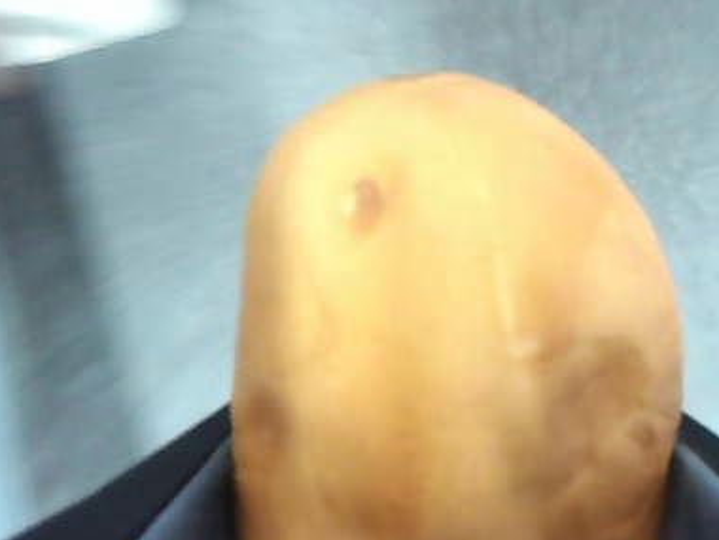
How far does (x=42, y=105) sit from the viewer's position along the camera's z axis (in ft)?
0.880

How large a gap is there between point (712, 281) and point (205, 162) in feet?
0.499

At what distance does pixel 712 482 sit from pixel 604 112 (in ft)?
0.512

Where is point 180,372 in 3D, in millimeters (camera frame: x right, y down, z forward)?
(-53, 31, 266)

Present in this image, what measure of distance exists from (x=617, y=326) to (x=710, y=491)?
26 millimetres

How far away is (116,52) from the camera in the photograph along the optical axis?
0.863 ft

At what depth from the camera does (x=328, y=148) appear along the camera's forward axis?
9.8cm

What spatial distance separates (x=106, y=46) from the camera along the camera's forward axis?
0.264m

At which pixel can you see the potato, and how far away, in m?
[455, 391], 0.088 m

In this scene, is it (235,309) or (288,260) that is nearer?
(288,260)

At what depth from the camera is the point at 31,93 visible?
0.269 metres

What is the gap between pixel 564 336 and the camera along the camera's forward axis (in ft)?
0.294

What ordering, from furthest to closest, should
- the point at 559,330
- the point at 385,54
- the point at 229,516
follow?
the point at 385,54 → the point at 229,516 → the point at 559,330

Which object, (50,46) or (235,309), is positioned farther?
(235,309)

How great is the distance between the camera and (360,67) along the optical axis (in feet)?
0.821

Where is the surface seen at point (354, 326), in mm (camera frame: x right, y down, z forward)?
(0, 6, 91)

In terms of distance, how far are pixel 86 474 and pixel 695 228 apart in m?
0.196

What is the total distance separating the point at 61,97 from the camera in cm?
26.7
